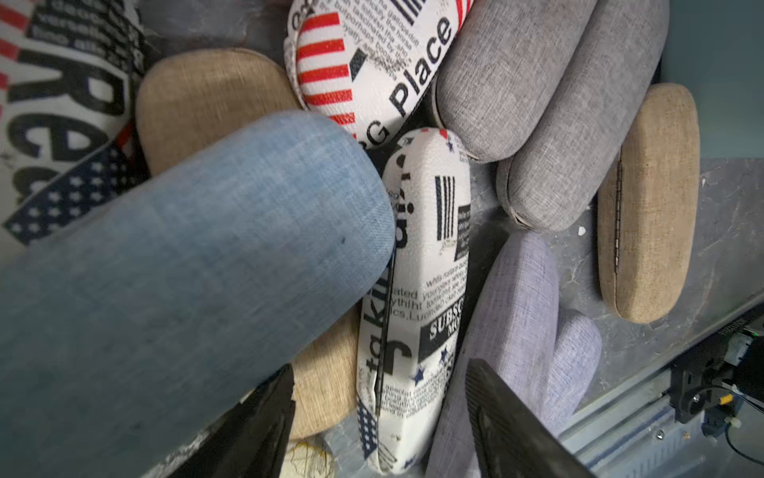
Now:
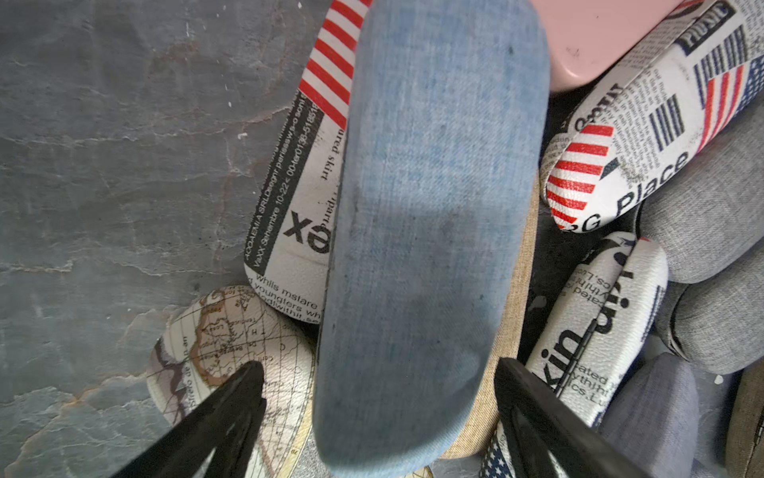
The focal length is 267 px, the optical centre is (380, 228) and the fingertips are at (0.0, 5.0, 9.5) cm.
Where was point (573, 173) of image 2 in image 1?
[320, 83]
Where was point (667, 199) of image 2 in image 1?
[449, 78]
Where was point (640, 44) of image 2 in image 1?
out of view
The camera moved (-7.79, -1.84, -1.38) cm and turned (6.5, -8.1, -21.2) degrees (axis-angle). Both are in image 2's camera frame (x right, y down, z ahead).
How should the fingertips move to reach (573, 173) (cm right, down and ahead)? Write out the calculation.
Same point in image 1: (320, 83)
Lens distortion: small
With the camera's turn undone = (320, 83) rotated by (-6.5, 8.1, 21.2) degrees = (407, 116)
Disparity in x = 407 - 573 = -166 px
Pixels from centre = 407 - 380 = 27 px
Depth = (focal length * move right - pixels from centre * move ahead) / disparity = (267 * (-7.79) - 27 * (-1.38)) / (-166) = (-2079.93 - (-37.26)) / (-166) = -2042.67 / (-166) = 12.3 cm
Right of the camera = (x - centre x) * depth / focal length = (573 - 380) * 12.3 / 267 = 8.9 cm
Down from the camera = (y - centre y) * depth / focal length = (173 - 228) * 12.3 / 267 = -2.5 cm
From the fingertips = (right, down, depth) - fingertips = (8.9, -2.5, 12.3) - (0.0, 5.0, 9.5) = (8.9, -7.5, 2.8) cm
Between the fingers? no
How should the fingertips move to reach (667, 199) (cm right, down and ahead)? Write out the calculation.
Same point in image 1: (449, 78)
Lens distortion: small
With the camera's turn undone = (449, 78) rotated by (-6.5, 8.1, 21.2) degrees = (531, 149)
Disparity in x = 531 - 667 = -136 px
Pixels from centre = 531 - 380 = 151 px
Depth = (focal length * move right - pixels from centre * move ahead) / disparity = (267 * (-7.79) - 151 * (-1.38)) / (-136) = (-2079.93 - (-208.38)) / (-136) = -1871.55 / (-136) = 13.8 cm
Right of the camera = (x - centre x) * depth / focal length = (667 - 380) * 13.8 / 267 = 14.8 cm
Down from the camera = (y - centre y) * depth / focal length = (199 - 228) * 13.8 / 267 = -1.5 cm
From the fingertips = (right, down, depth) - fingertips = (14.8, -1.5, 13.8) - (0.0, 5.0, 9.5) = (14.8, -6.5, 4.3) cm
Between the fingers? no
